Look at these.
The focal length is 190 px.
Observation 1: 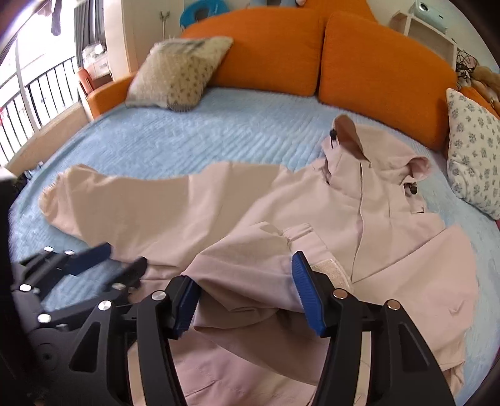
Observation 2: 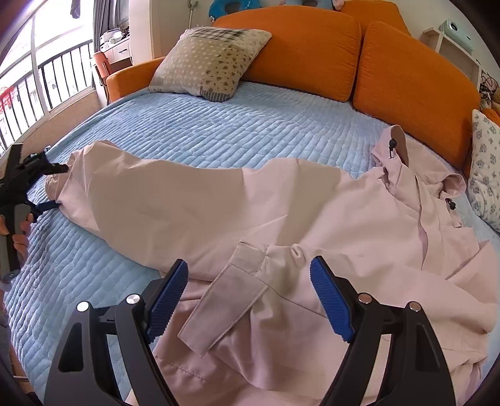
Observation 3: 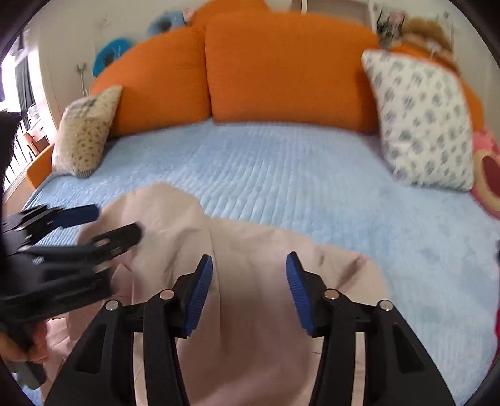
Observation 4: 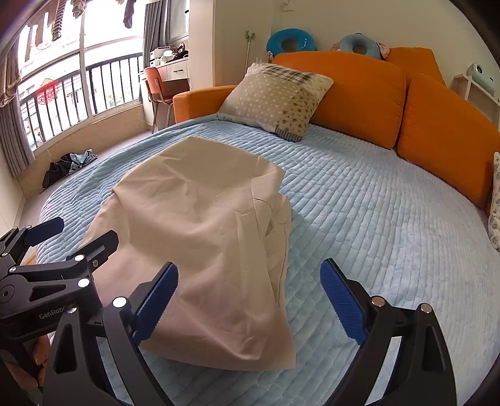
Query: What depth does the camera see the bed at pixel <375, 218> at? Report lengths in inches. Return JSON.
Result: {"value_in": 13.2}
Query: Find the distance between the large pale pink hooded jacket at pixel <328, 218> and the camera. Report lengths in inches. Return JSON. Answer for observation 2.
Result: {"value_in": 9.3}
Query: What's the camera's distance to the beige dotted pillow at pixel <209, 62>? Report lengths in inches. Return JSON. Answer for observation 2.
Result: {"value_in": 18.9}
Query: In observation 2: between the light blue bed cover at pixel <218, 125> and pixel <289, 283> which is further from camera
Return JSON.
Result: {"value": "light blue bed cover at pixel <218, 125>"}
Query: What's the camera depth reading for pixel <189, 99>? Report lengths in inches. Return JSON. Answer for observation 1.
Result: {"value_in": 22.1}
